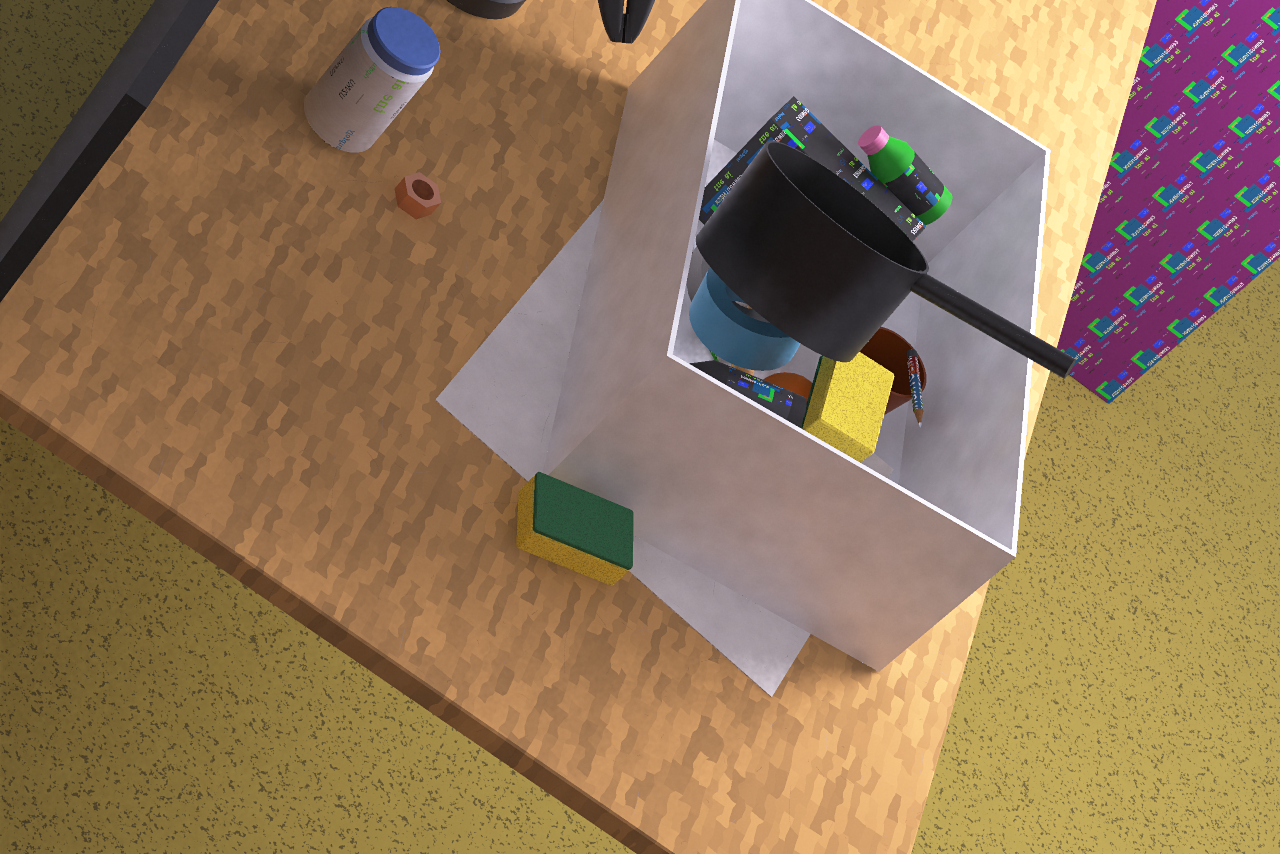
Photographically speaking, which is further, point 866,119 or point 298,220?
point 866,119

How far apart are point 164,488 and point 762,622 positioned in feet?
2.117

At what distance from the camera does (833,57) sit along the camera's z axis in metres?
3.623

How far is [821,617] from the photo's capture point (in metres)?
3.353

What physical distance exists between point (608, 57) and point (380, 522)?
0.780 m

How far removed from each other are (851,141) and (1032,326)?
13.62 inches

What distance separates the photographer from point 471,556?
3.172m

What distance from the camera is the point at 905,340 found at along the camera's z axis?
11.757 feet

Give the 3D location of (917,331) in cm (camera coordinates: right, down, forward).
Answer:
(30.1, -10.4, 373.6)

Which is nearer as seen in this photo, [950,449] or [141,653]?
[950,449]

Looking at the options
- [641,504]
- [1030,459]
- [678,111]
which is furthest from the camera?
[1030,459]

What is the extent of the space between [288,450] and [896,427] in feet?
2.550

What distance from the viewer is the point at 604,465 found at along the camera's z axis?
3.246 m

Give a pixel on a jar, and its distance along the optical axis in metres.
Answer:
(372, 79), 3.305 metres

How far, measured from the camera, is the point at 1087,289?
17.672 ft

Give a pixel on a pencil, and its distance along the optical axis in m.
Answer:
[915, 385], 3.537 m

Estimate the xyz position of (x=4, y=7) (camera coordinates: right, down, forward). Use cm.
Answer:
(-85.1, -56.2, 461.0)

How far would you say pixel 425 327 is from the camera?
3.309 m

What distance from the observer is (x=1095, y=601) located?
205.48 inches
